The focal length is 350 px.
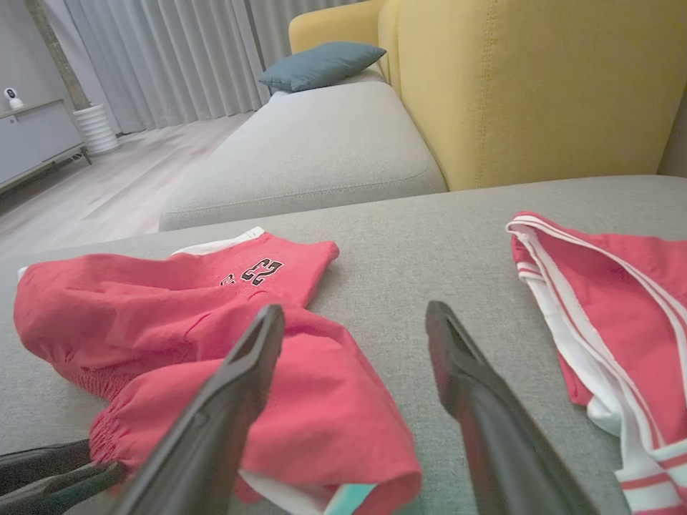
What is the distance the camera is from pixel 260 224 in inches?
17.70

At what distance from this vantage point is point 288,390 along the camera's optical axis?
147mm

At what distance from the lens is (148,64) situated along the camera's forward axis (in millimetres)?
3498

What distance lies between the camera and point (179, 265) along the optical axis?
308 mm

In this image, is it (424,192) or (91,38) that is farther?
(91,38)

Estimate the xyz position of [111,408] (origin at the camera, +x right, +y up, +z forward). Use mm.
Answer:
(-125, -81, 183)

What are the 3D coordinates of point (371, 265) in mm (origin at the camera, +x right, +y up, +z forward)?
(25, -7, 314)

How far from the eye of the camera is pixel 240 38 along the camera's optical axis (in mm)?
3359

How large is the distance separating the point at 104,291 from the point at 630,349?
325 millimetres

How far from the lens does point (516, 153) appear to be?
1.732 ft

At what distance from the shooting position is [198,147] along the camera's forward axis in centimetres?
267.7

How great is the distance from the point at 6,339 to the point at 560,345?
465mm

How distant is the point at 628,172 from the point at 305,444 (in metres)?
0.639

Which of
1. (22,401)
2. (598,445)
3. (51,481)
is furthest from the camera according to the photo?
(22,401)

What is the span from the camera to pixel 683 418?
144mm

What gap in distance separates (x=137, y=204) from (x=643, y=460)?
2.099 meters

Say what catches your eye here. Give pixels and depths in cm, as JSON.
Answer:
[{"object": "shorts", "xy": [177, 315], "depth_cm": 21.5}, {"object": "cushion", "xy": [325, 67], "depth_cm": 159.2}]

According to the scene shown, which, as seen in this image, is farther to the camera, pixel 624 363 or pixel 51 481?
pixel 624 363
